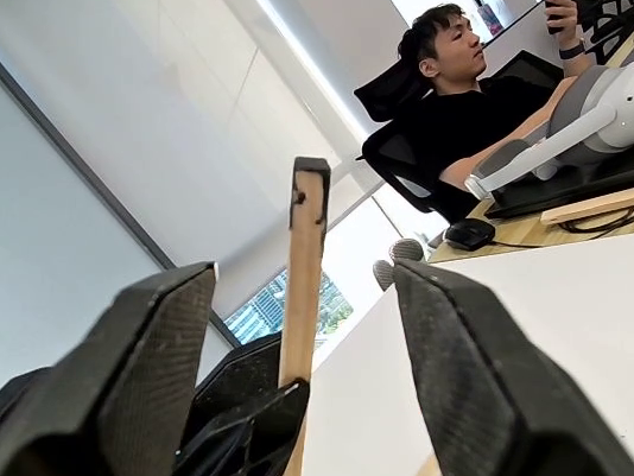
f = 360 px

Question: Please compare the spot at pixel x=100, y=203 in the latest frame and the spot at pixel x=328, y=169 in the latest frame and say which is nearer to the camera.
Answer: It looks like the spot at pixel x=328, y=169 in the latest frame is nearer.

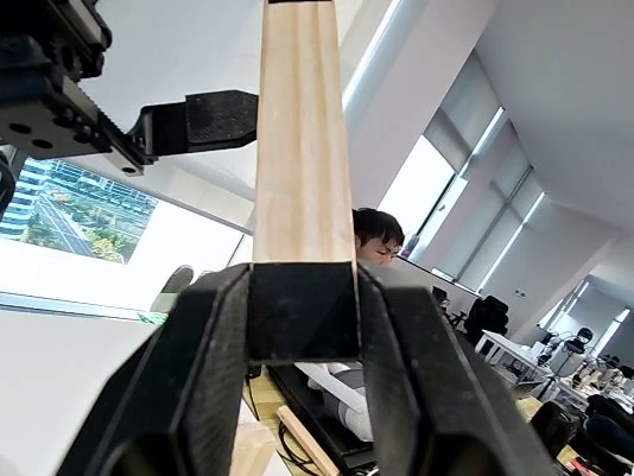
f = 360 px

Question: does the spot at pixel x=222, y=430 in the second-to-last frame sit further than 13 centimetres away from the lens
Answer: no

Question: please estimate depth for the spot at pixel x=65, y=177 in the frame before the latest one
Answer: It's roughly 129.2 centimetres from the lens.

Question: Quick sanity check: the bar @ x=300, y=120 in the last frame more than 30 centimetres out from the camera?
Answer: no

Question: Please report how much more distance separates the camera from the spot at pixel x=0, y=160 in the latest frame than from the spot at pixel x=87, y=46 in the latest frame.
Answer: Depth difference is 5.2 centimetres.

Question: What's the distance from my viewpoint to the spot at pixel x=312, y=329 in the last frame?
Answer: It's 9.4 centimetres away.

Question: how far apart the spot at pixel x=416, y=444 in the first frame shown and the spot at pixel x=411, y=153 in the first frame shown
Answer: Estimated: 97.9 centimetres.

